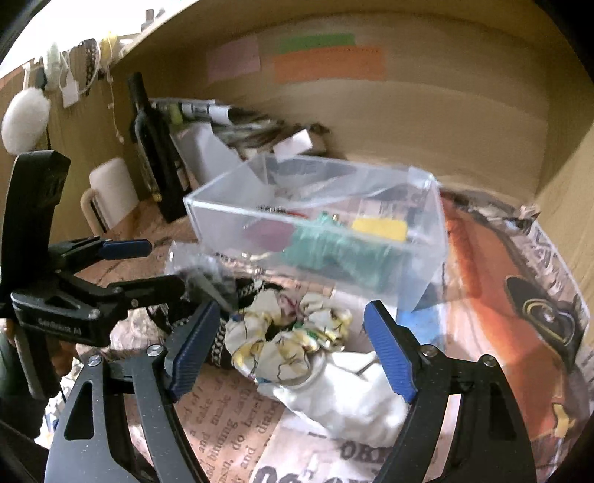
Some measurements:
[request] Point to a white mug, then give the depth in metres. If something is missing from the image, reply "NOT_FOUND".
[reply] [111, 193], 0.31 m
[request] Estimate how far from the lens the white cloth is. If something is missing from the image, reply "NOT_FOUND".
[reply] 0.10 m.
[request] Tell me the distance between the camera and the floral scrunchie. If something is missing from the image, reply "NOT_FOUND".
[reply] 0.13 m.
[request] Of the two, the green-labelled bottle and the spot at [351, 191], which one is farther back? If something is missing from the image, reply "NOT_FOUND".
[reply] NOT_FOUND
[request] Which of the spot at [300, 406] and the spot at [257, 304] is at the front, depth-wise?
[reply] The spot at [300, 406].
